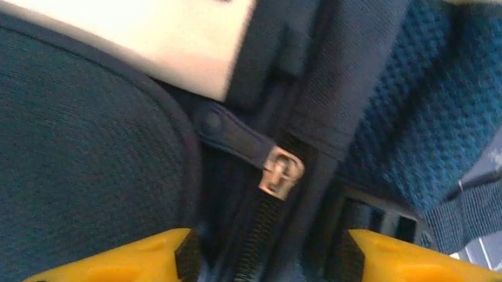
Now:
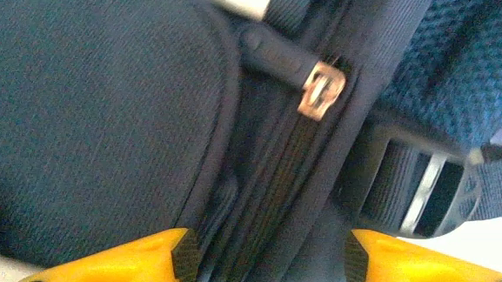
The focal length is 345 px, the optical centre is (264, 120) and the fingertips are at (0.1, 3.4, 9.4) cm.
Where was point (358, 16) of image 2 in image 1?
[309, 101]
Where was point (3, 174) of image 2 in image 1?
out of view
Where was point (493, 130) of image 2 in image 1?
[442, 194]
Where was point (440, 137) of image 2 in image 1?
[397, 199]
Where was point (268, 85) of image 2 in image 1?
[231, 163]
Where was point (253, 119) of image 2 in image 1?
[219, 191]
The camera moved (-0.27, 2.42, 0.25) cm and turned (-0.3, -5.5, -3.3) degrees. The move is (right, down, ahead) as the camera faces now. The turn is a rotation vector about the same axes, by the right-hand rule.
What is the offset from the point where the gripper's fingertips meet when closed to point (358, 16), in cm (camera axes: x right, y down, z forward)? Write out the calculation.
Match in image 1: (309, 101)
Lens distortion: small
Corrected for the turn = (309, 101) rotated by (0.3, 5.5, 3.3) degrees = (344, 102)
Parallax in y = 102 − 16 = 86 px
Pixels from centre = 102 − 120 = -18 px
Depth = (focal length × move down − pixels from centre × move ahead) / parallax = (345 × 2.42 − (-18) × 0.25) / 86 = (834.9 − (-4.5)) / 86 = 839.4 / 86 = 9.8 cm
Right of the camera = (x − centre x) × depth / focal length = (358 − 264) × 9.8 / 345 = 2.7 cm
Down from the camera = (y − centre y) × depth / focal length = (16 − 120) × 9.8 / 345 = -3.0 cm
From the fingertips = (right, down, depth) − fingertips = (2.7, -3.0, 9.8) − (0.1, 3.4, 9.4) = (2.6, -6.4, 0.4) cm
Between the fingers? no
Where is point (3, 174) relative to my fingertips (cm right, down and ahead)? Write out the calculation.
Match in image 1: out of view, so can't triangulate
Depth by eye ≈ 10.1 cm
Right of the camera = (x − centre x) × depth / focal length = (3 − 264) × 10.1 / 345 = -7.6 cm
Down from the camera = (y − centre y) × depth / focal length = (174 − 120) × 10.1 / 345 = 1.6 cm
From the fingertips = (right, down, depth) − fingertips = (-7.6, 1.6, 10.1) − (0.1, 3.4, 9.4) = (-7.7, -1.8, 0.7) cm
Between the fingers? no
